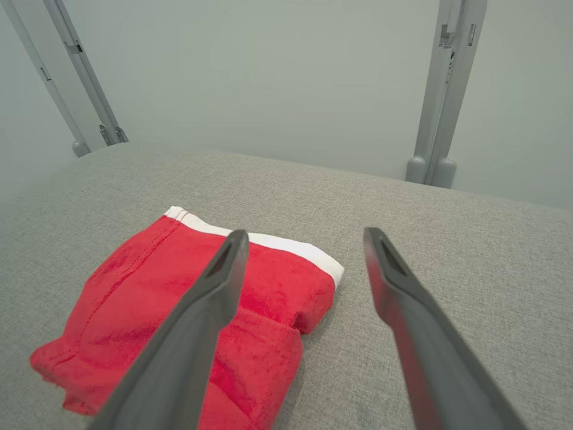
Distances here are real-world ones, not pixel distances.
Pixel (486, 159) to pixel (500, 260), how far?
43.3 centimetres
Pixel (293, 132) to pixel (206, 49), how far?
27.8 centimetres
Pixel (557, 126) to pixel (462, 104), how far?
16.7 centimetres
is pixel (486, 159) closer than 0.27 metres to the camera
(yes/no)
No
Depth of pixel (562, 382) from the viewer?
17.0 centimetres
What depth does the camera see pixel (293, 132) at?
72.8 centimetres
